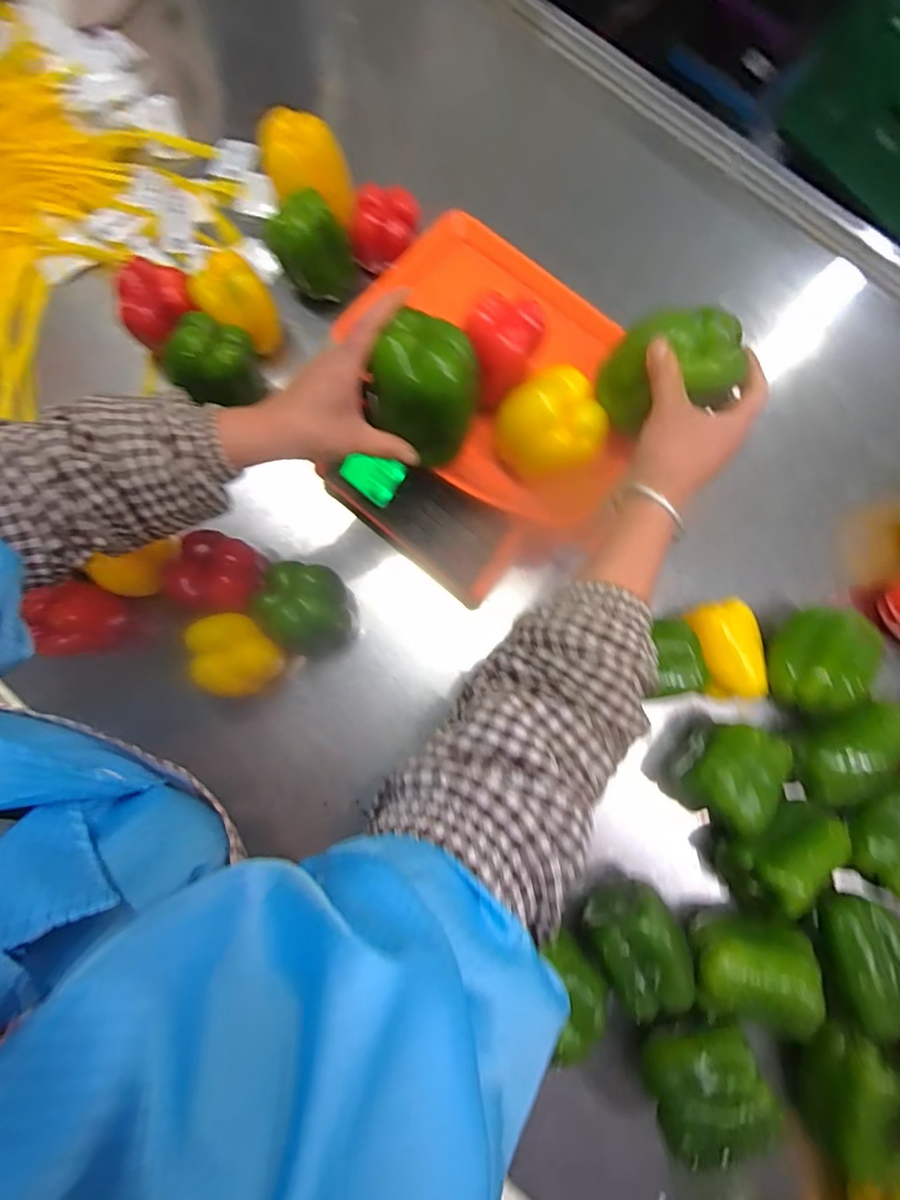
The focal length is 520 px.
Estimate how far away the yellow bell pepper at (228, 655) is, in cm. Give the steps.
Edges: (187, 654), (285, 654)
Physical size ≈ 9.1 cm
Apparent size = 285 - 187 = 98 px
Distance from the camera = focal length * physical size / apparent size = 520 * 9.1 / 98 = 48.3 cm
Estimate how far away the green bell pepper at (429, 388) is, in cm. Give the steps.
Edges: (423, 312), (423, 466)
Physical size ≈ 11.9 cm
Apparent size = 466 - 312 = 154 px
Distance from the camera = focal length * physical size / apparent size = 520 * 11.9 / 154 = 40.2 cm
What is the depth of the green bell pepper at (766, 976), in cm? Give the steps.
Edges: (697, 976), (822, 977)
Physical size ≈ 11.3 cm
Apparent size = sqrt((822 - 697)^2 + (977 - 976)^2) = 125 px
Distance from the camera = focal length * physical size / apparent size = 520 * 11.3 / 125 = 47.0 cm
